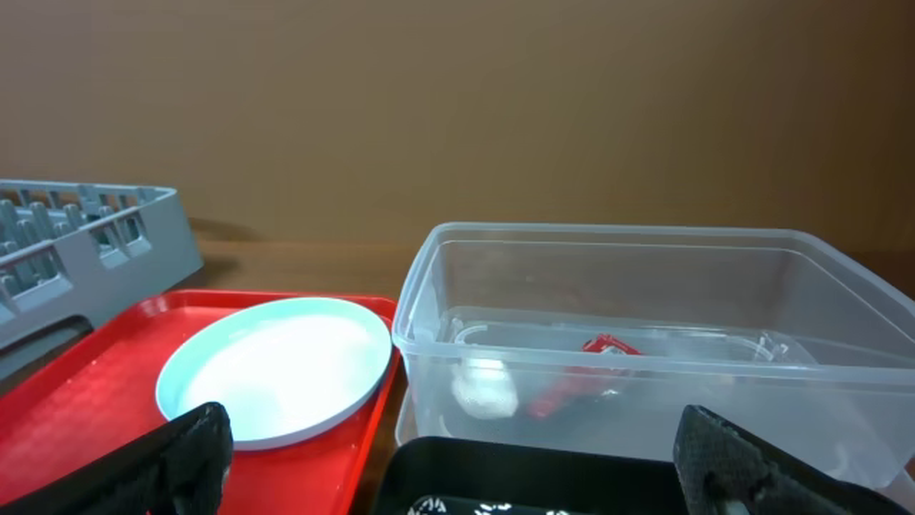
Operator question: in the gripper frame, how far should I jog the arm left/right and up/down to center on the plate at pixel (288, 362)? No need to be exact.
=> Move 6 inches left and 7 inches down.
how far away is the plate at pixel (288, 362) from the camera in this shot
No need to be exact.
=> Roughly 16 inches.
